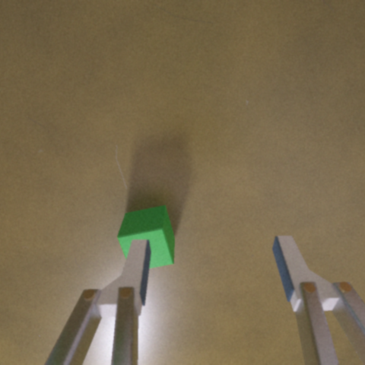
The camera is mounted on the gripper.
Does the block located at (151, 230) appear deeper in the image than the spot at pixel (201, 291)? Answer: no
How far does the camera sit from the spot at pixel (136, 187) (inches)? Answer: 8.9
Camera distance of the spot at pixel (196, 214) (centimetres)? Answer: 23.6
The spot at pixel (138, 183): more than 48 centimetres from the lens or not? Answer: no
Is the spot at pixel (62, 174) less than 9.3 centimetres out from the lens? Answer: no
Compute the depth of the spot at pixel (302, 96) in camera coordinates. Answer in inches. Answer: 7.7
